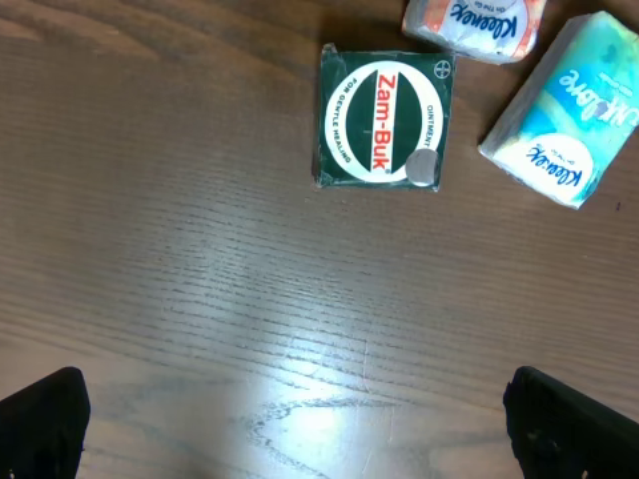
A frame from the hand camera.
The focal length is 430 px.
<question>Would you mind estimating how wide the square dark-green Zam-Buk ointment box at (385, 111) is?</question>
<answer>It measures about 6.0 cm.</answer>
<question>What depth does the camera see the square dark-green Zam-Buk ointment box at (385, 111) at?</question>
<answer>20.1 cm or so.</answer>
